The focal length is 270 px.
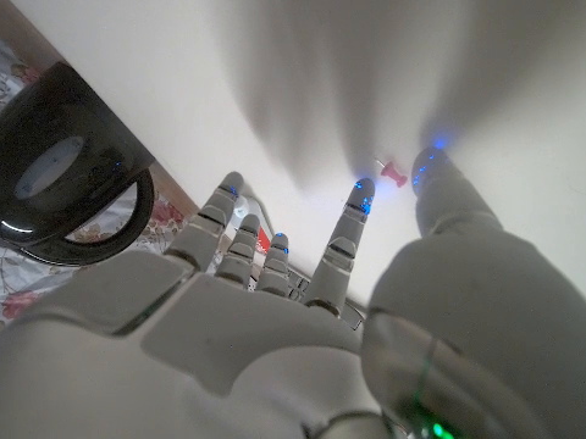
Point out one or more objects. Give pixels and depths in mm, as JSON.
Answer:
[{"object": "small red pin", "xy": [393, 174], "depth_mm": 166}]

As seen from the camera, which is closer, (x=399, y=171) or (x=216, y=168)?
(x=399, y=171)

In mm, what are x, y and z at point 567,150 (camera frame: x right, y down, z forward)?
(109, -25, 108)

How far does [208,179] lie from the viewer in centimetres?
34.9

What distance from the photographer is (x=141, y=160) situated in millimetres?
425

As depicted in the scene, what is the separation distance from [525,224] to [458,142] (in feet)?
0.198

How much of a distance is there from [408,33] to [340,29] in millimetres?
29

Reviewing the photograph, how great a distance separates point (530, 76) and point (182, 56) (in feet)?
0.634

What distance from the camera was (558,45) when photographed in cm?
8.7

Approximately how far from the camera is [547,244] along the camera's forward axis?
14.6cm

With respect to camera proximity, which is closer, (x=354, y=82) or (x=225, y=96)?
(x=354, y=82)

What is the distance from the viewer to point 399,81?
122 mm

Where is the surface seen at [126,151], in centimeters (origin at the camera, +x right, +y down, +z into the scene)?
(-23.9, -8.9, 39.7)

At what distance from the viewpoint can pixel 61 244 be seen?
1.269 feet

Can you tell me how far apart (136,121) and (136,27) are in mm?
153

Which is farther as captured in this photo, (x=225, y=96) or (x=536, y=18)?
(x=225, y=96)

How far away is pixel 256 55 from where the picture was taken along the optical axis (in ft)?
0.508

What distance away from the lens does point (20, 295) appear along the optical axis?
19.09 inches
